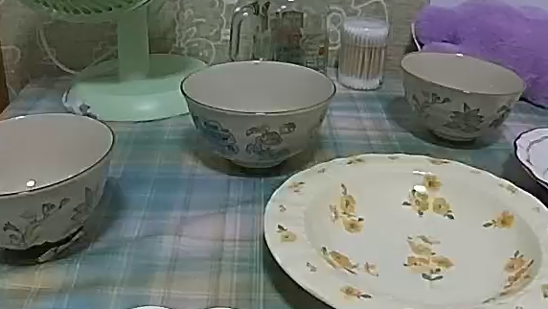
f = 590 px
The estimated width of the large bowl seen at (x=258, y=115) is 10.2 cm.
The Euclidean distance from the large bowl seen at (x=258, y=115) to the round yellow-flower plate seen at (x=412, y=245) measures 14.3 cm.
